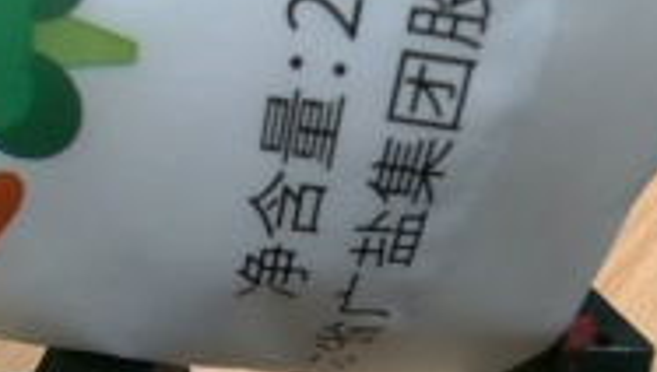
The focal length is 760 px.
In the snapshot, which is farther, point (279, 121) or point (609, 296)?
point (609, 296)

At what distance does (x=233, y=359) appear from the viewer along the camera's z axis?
0.224ft

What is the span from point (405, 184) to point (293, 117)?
0.033 ft

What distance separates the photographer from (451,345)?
6.9cm

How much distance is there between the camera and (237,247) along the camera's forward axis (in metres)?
0.06

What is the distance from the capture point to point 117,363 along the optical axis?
69 mm

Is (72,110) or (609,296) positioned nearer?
(72,110)

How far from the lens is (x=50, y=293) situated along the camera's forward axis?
0.06 m

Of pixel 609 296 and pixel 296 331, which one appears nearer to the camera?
pixel 296 331

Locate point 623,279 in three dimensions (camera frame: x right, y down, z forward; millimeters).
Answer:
(86, 28, 231)

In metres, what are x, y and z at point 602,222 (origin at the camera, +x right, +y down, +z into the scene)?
(0.022, 0.003, 0.064)

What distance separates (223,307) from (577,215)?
0.03 metres

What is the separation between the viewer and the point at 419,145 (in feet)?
0.19

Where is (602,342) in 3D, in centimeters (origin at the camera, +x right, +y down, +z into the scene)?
(2.5, 1.5, 7.3)

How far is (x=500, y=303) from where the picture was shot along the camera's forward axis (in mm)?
66

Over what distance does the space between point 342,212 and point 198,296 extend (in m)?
0.01

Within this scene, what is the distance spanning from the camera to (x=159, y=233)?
0.06 metres

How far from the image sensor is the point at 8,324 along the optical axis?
6.5cm
